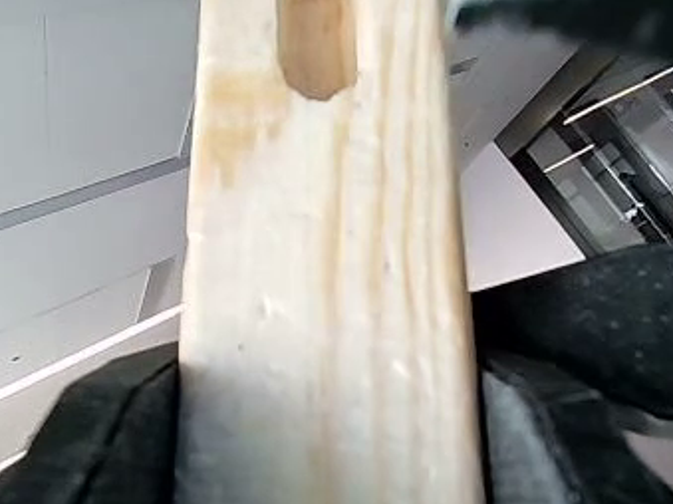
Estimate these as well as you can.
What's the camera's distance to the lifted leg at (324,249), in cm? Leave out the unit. 8.7
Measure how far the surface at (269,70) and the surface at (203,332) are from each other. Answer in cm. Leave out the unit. 4.3
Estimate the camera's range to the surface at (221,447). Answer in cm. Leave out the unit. 7.5
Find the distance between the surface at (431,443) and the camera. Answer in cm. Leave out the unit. 7.5
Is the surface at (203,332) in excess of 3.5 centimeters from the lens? yes
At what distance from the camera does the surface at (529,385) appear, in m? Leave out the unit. 0.071
